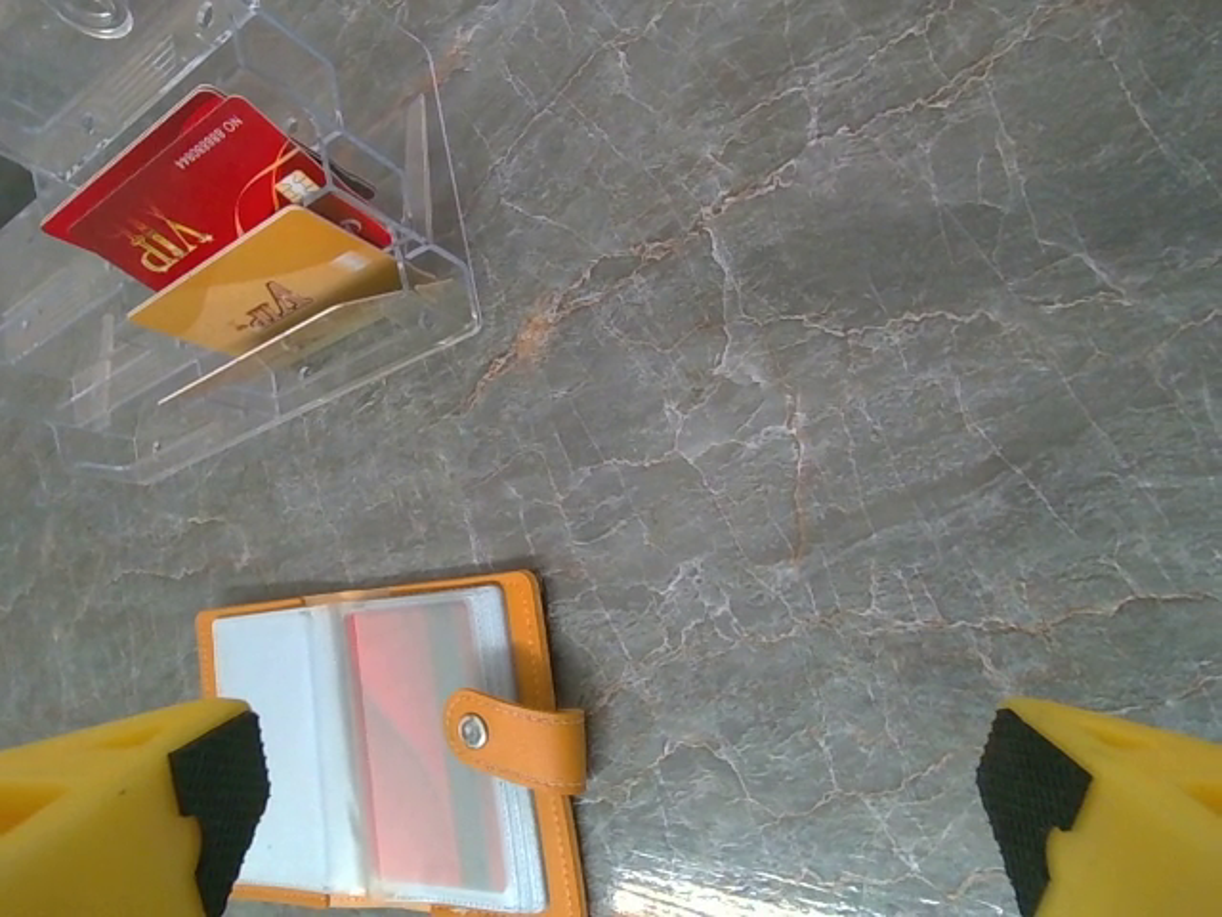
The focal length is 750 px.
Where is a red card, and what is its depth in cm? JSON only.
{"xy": [226, 172], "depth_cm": 20.1}
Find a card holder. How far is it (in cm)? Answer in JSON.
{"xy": [426, 763], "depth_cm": 22.9}
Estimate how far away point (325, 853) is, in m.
0.250
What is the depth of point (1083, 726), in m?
0.079
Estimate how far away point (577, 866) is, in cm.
20.9
